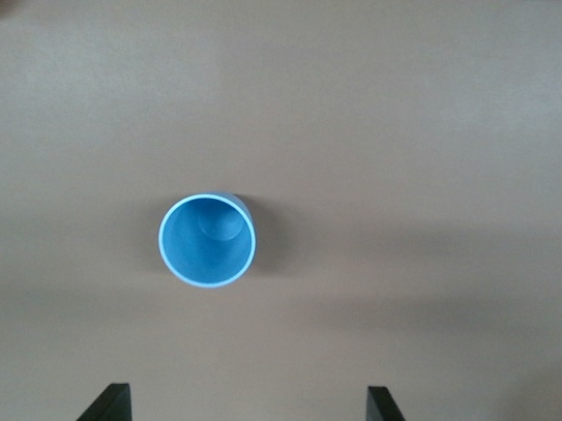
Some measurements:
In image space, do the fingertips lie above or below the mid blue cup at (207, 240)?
below
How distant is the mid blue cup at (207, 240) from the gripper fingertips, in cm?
27.7 cm
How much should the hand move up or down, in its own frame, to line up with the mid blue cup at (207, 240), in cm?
3.9 cm up
